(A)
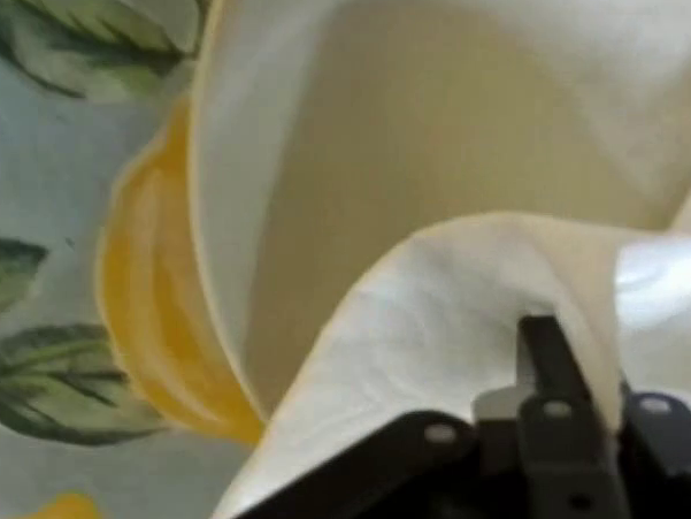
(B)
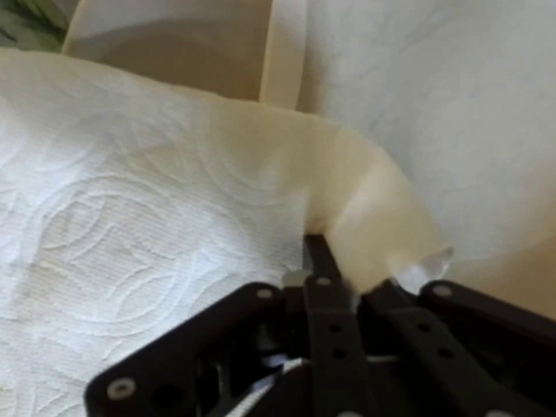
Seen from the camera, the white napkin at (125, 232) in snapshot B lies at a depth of 153 mm.
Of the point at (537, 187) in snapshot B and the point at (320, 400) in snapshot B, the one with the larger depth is the point at (537, 187) in snapshot B.
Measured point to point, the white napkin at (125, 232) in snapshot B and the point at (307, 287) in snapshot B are 72 mm apart.
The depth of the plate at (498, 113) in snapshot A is 174 mm.
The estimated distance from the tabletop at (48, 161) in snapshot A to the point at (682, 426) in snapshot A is 125 mm.
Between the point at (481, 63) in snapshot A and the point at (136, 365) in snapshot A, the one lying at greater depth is the point at (136, 365) in snapshot A.
